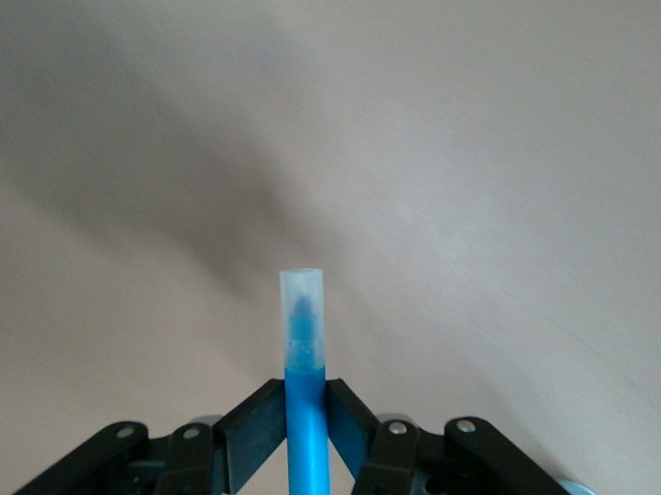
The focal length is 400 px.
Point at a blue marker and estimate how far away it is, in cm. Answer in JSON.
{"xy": [307, 396], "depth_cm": 14.1}
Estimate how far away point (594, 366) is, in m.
0.268
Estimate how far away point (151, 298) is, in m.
0.240
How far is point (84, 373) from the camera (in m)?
0.253
